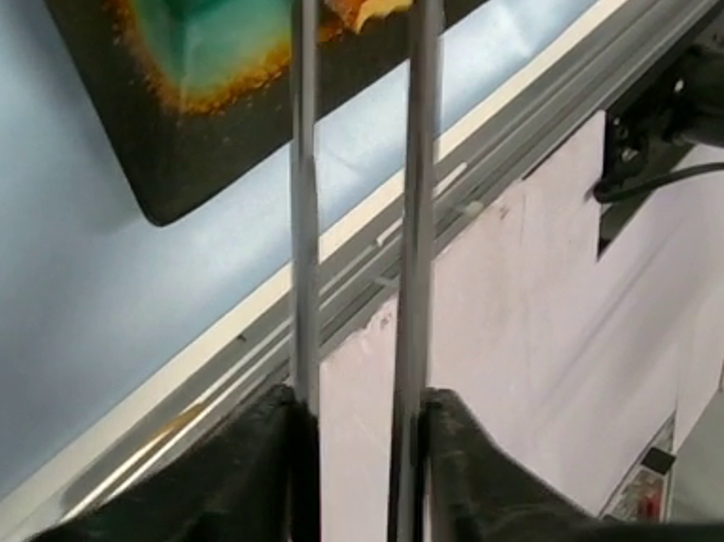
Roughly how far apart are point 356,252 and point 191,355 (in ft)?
0.297

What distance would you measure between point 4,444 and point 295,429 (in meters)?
0.142

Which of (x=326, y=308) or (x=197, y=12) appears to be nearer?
(x=197, y=12)

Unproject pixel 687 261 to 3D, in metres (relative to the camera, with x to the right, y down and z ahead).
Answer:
(0.311, -0.009, 0.700)

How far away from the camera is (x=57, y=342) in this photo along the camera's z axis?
0.230 meters

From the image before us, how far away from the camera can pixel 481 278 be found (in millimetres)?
412

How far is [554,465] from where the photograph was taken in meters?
0.605

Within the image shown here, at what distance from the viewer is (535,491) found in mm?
89

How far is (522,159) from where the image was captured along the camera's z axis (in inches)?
16.21

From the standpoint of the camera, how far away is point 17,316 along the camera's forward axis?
21.9 centimetres

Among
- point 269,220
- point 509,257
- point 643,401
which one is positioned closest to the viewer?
point 269,220

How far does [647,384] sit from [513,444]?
280 millimetres

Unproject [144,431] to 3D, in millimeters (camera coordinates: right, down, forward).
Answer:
(-79, 59, 270)

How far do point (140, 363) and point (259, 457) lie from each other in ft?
0.551

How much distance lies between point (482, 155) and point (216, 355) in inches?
7.08

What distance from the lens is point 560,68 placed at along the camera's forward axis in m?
0.415

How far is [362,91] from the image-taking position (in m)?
0.293

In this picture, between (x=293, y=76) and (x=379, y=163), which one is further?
(x=379, y=163)

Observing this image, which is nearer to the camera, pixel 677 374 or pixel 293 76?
pixel 293 76

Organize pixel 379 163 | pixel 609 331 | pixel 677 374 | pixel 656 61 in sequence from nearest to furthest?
1. pixel 379 163
2. pixel 656 61
3. pixel 609 331
4. pixel 677 374

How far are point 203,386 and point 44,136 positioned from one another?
4.52 inches

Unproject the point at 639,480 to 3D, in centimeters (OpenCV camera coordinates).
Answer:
(31.6, 23.8, 81.6)

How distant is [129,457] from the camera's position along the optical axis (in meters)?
0.269
